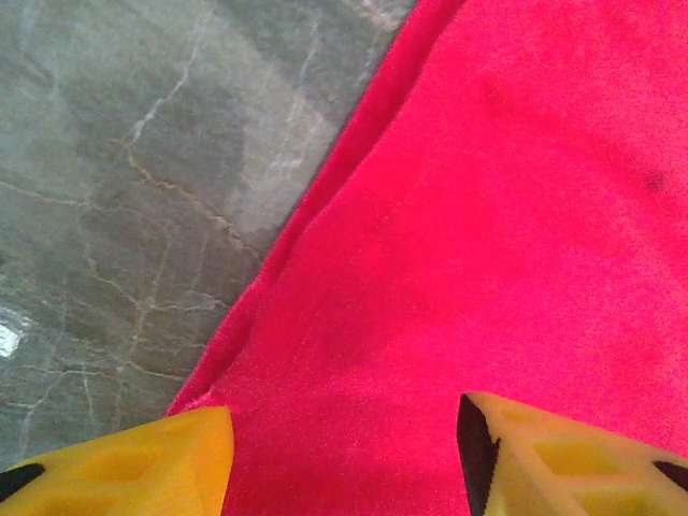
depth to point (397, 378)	10.8 centimetres
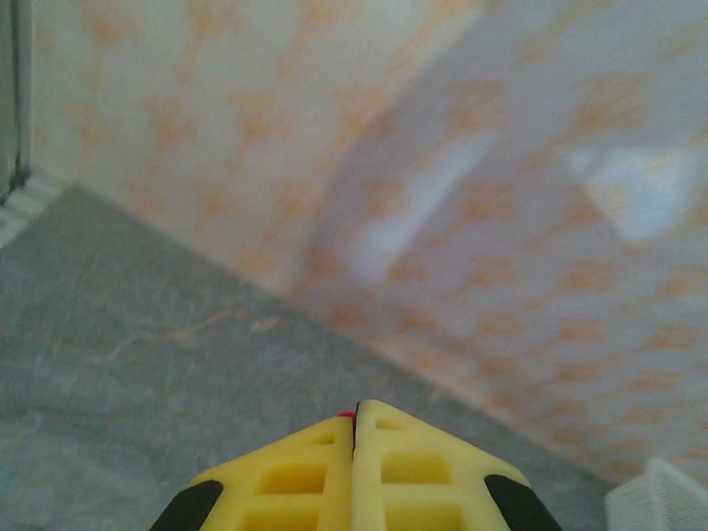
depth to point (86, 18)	35.6 centimetres
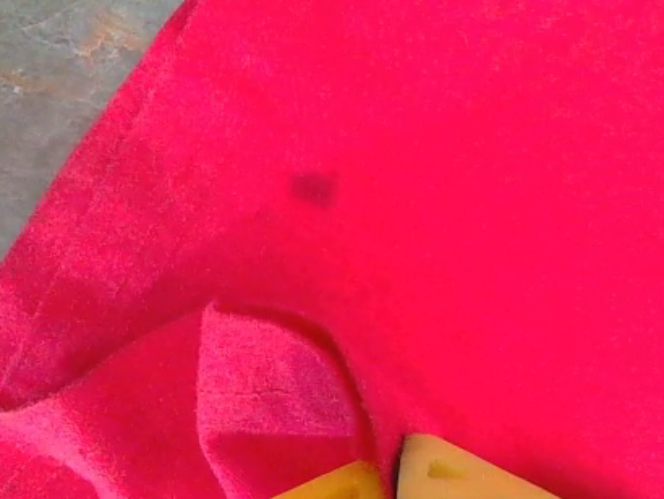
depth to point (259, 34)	15.8 centimetres
